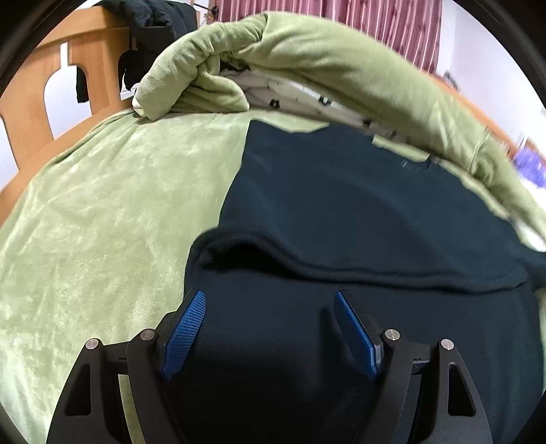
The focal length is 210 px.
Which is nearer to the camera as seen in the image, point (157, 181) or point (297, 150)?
point (157, 181)

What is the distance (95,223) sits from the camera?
0.529ft

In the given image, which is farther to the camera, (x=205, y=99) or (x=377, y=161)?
(x=205, y=99)

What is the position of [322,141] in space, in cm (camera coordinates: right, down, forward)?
(7.8, -14.3, 28.3)

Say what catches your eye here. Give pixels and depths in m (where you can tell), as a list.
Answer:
- dark navy sweater (341, 212): 0.175 m
- green plush bed cover (102, 219): 0.166 m
- rolled green quilt (341, 61)

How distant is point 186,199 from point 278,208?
0.090m

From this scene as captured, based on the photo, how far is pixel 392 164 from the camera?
0.275 meters

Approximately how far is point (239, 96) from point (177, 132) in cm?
16.1

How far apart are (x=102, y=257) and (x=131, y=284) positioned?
0.156 feet

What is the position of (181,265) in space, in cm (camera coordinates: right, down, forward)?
(-6.3, 2.0, 14.0)

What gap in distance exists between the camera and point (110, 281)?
124 millimetres

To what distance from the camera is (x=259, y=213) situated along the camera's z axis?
15.0 cm

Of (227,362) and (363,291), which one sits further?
(363,291)

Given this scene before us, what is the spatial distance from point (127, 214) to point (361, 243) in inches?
8.40

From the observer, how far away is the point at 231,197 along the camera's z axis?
6.27 inches

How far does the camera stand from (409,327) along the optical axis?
116mm

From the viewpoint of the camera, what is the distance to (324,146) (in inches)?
10.47

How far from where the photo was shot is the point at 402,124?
1.074 feet
